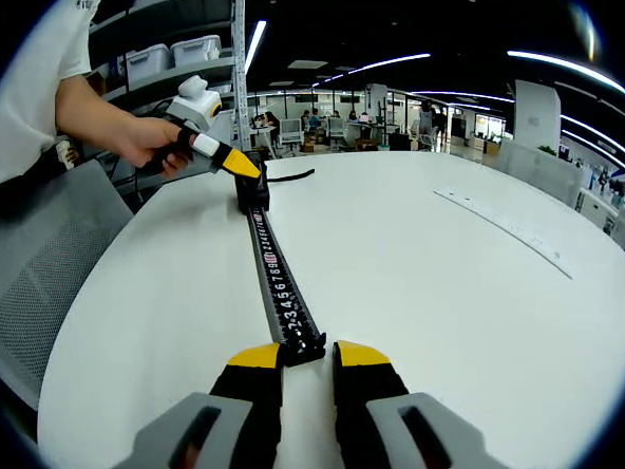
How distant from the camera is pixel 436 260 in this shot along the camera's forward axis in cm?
19.6

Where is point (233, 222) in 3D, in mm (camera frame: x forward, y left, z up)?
(288, 106, 17)

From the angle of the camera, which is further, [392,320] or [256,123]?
[256,123]

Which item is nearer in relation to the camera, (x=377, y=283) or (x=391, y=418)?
(x=391, y=418)

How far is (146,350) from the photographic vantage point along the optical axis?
0.112 meters

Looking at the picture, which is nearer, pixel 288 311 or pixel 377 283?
pixel 288 311

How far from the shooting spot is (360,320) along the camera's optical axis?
0.143 meters

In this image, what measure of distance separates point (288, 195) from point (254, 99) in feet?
19.882

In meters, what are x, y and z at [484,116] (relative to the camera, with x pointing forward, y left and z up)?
(4.131, -4.727, 3.259)

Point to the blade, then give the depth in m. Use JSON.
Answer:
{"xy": [281, 283], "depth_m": 0.166}

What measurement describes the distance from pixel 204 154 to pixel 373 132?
509.6cm

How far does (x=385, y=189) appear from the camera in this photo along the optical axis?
384 millimetres

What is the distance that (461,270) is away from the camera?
0.179 meters

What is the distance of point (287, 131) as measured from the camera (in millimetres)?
4054

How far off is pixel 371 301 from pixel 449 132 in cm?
656.7

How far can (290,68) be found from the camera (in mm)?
4483

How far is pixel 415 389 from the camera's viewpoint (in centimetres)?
9.3

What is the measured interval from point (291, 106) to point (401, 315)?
247.14 inches
